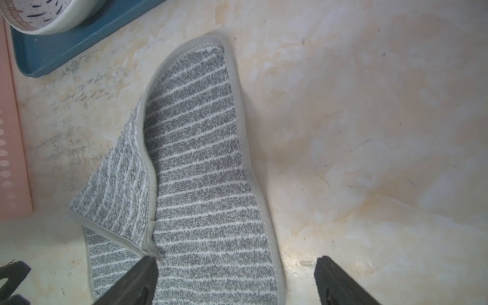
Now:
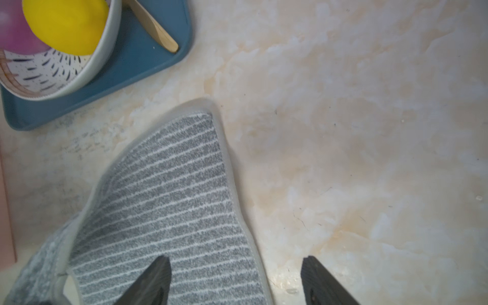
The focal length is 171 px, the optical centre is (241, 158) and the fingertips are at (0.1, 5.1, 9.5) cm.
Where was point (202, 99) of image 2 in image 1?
[213, 32]
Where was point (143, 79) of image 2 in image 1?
[147, 12]
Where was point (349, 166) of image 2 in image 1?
[399, 110]
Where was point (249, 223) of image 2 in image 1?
[261, 181]
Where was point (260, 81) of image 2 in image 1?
[285, 1]
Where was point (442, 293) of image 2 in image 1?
out of view
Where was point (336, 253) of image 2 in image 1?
[368, 223]
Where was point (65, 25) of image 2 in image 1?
out of view
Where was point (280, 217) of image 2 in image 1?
[299, 176]
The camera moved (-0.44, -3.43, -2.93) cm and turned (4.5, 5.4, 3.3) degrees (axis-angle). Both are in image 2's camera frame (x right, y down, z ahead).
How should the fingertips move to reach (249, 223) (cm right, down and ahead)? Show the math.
Same point in image 1: (261, 181)
Lens distortion: small, but non-square pixels can throw off triangulation
Depth by eye ≈ 18.2 cm
Right of the camera ≈ 0.9 cm
Down from the camera ≈ 6.5 cm
Offset = (right, down, depth) − fingertips = (0.9, 6.5, 18.2) − (0.1, 5.1, 9.5) = (0.8, 1.4, 8.7) cm
Would the fingertips close on that exact spot? no
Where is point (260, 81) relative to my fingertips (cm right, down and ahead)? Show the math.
Same point in image 1: (285, 1)
Lens distortion: small
Without the rotation = (285, 1) rotated by (-4.5, -5.4, -3.3) degrees = (258, 25)
Disparity in y = 25 − 81 = -56 px
Pixels from centre = 25 − 158 = -133 px
Depth = (focal length × move down − pixels from centre × move ahead) ÷ disparity = (171 × (-3.43) − (-133) × (-2.93)) ÷ (-56) = (-586.53 − 389.69) ÷ (-56) = -976.22 ÷ (-56) = 17.4 cm
Right of the camera ≈ 1.9 cm
Down from the camera ≈ -7.3 cm
Offset = (right, down, depth) − fingertips = (1.9, -7.3, 17.4) − (0.1, 5.1, 9.5) = (1.8, -12.4, 7.9) cm
Would the fingertips close on that exact spot? no
